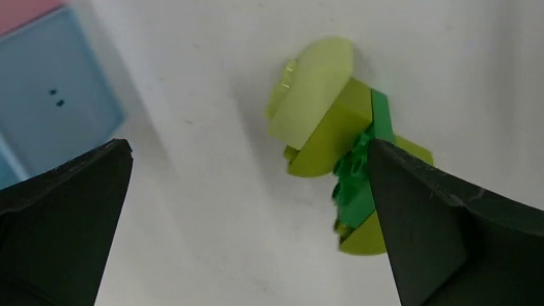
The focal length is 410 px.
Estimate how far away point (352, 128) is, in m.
0.174
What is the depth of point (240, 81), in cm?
21.7
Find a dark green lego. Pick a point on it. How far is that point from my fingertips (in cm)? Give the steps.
Where the fingertips would meet: at (246, 148), depth ~ 14.9 cm
Dark green lego: at (352, 192), depth ~ 16.4 cm
Forward = object depth - fingertip depth = 16.4 - 14.9 = 1.5 cm
Right of the fingertips ~ 4.2 cm
Down from the fingertips ~ 1.9 cm
Total distance = sqrt(forward**2 + right**2 + down**2) = sqrt(1.5**2 + 4.2**2 + 1.9**2) = 4.8 cm
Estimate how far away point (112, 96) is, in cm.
23.4
